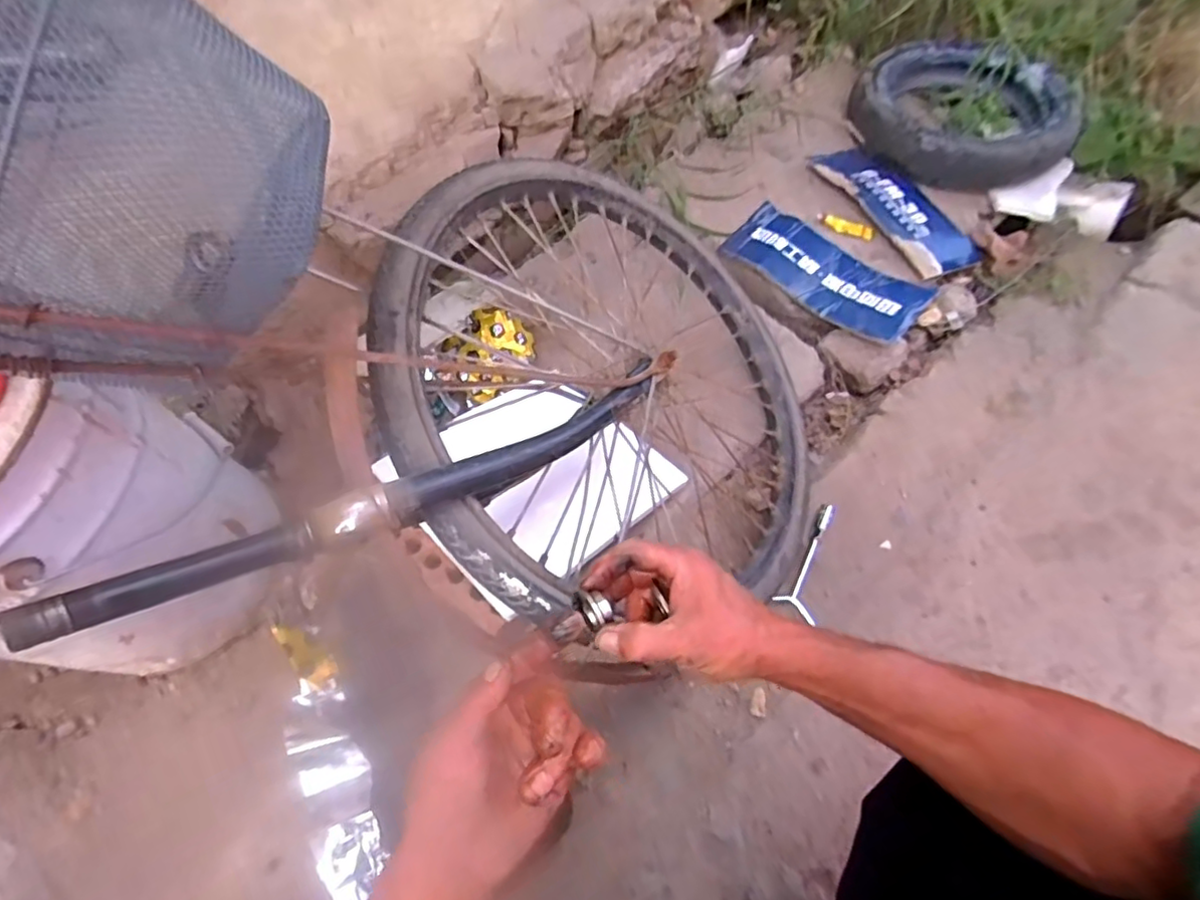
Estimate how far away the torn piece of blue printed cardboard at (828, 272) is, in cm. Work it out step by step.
Endpoints: (736, 230), (915, 322)
Physical size ≈ 31.6 cm
Size in pixels = √((915 - 736)² + (322 - 230)²) = 201 px
Focal length ≈ 620 px
Depth = focal length · physical size / size in pixels = 620 · 31.6 / 201 = 97.5 cm
